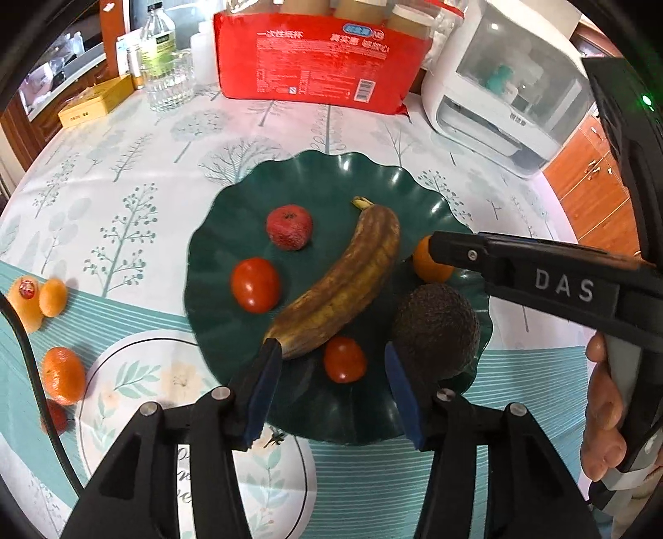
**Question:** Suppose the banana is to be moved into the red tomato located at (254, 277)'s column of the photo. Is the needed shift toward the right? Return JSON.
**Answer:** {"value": "no"}

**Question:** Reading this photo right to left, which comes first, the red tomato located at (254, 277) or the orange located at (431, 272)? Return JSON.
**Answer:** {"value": "the orange"}

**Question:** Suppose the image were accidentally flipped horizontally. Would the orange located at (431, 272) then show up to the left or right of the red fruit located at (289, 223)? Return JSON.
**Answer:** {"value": "left"}

